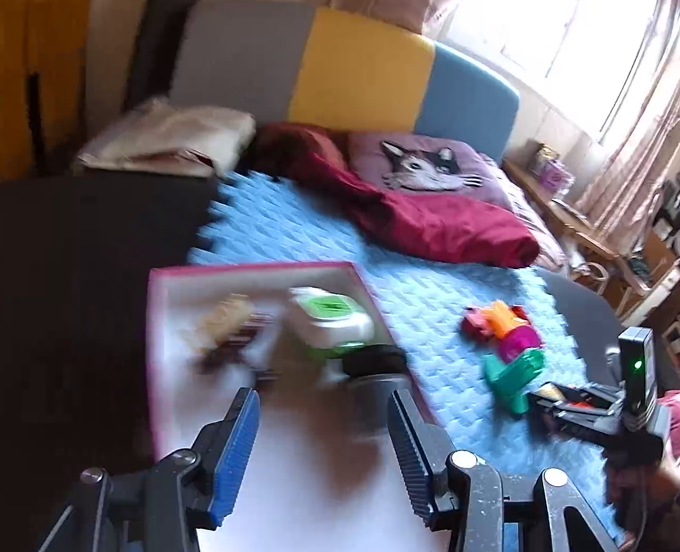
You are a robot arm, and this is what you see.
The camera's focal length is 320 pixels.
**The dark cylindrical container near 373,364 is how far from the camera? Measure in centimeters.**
22.5 centimeters

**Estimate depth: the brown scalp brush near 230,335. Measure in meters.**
0.191 meters

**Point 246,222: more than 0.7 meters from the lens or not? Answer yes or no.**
no

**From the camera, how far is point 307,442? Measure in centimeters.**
21.0 centimeters

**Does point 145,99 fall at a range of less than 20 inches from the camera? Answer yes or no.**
no

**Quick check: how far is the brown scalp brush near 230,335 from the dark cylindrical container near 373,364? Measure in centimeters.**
10.2 centimeters

